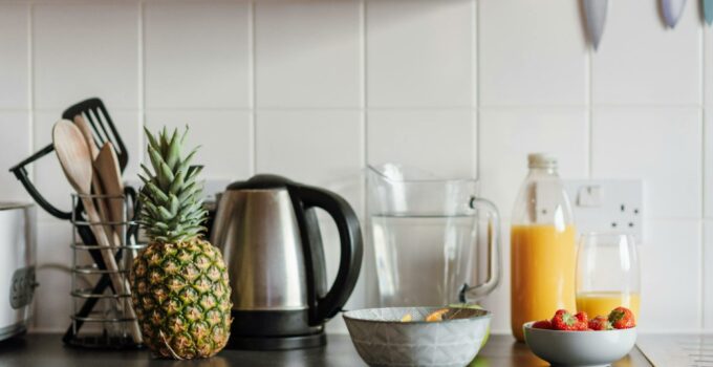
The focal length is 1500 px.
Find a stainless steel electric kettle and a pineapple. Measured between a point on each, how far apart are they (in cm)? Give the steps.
Stainless steel electric kettle: at (283, 261), depth ~ 185.1 cm
Pineapple: at (177, 260), depth ~ 174.7 cm
Gap in the image plane ~ 11.9 cm
Depth gap = 185.1 - 174.7 = 10.4 cm
Straight-line distance = sqrt(gap in the image plane**2 + depth gap**2) = sqrt(11.9**2 + 10.4**2) = 15.8 cm
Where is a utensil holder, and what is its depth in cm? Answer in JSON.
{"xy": [96, 282], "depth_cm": 203.5}
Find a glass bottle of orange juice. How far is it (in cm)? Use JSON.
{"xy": [540, 247], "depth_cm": 190.4}
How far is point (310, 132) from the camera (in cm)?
204.3
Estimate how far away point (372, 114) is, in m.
2.038
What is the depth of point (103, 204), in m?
1.906
